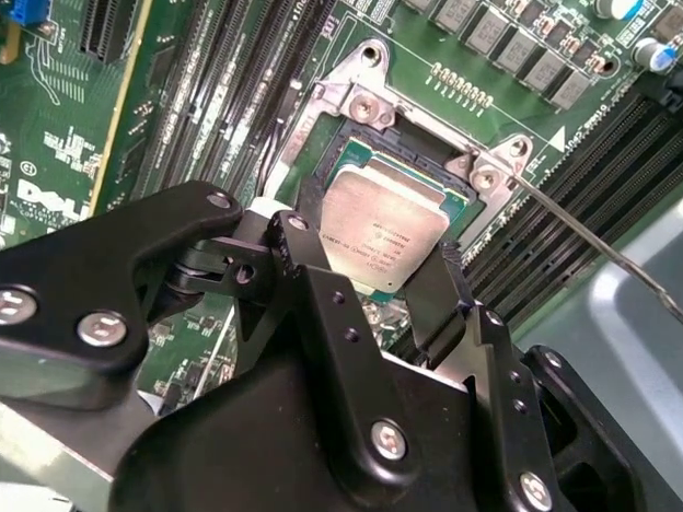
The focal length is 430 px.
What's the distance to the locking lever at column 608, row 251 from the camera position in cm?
11 centimetres
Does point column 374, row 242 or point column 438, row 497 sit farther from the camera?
point column 374, row 242
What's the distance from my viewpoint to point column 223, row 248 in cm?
10 centimetres
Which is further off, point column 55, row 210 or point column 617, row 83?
point column 55, row 210
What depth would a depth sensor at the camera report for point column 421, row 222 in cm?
14 centimetres
